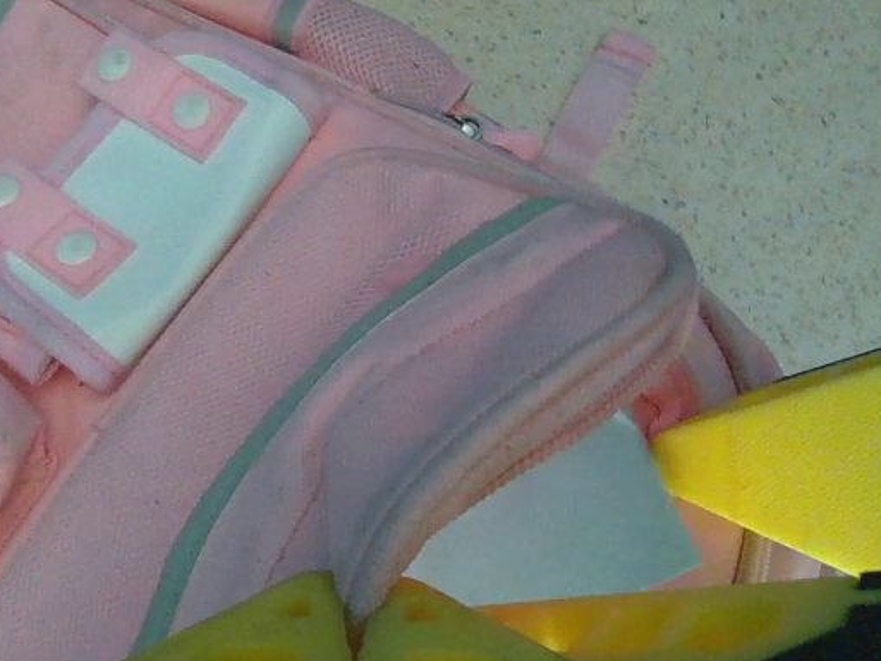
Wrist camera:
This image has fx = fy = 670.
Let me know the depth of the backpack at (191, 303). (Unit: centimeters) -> 20.0 cm
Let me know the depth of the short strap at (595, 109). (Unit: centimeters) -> 33.7 cm
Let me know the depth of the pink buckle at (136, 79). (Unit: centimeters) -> 22.0 cm
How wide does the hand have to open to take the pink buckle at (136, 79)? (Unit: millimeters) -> 24 mm
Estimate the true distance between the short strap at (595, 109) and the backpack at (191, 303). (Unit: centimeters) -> 24.7 cm
